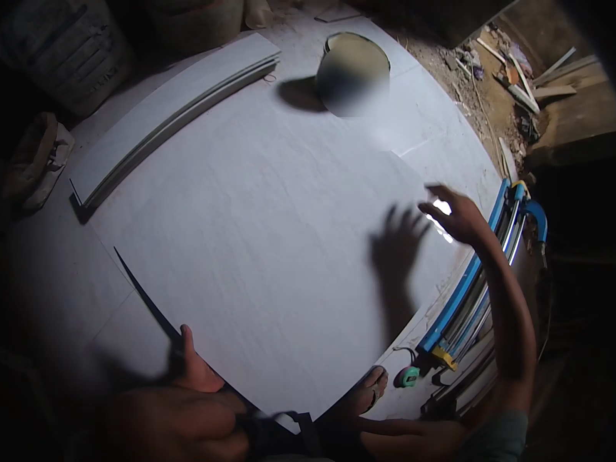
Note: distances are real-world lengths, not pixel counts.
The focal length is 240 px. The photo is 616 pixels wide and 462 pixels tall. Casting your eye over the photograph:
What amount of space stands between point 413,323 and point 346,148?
1.668ft

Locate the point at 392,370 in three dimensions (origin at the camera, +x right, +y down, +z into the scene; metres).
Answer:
(0.263, 0.407, 0.587)

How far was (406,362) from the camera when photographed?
1.967ft

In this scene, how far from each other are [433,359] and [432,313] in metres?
0.176

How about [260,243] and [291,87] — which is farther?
[291,87]

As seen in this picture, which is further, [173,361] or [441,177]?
[441,177]

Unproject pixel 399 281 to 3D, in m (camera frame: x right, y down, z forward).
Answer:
(0.181, 0.096, 0.433)

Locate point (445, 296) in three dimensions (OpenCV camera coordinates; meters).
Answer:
(0.444, 0.197, 0.643)

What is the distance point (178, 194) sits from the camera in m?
0.459

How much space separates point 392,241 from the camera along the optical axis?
452 millimetres

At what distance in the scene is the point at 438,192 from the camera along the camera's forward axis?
0.388 m

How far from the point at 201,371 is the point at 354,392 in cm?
39.1

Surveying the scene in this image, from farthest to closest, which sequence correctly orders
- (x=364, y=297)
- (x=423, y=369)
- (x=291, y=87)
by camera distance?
(x=423, y=369) > (x=291, y=87) > (x=364, y=297)

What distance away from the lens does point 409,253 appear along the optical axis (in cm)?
44.7

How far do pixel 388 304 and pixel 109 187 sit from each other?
69.3 cm

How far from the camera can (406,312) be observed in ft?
1.384

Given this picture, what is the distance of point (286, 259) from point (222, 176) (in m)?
0.222

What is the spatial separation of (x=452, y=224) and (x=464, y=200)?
0.217ft

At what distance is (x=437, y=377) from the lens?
24.53 inches

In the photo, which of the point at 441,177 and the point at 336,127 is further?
the point at 441,177

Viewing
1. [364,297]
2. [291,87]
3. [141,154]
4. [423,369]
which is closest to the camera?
[364,297]

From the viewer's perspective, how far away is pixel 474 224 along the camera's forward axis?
0.294m

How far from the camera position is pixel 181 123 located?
1.619ft
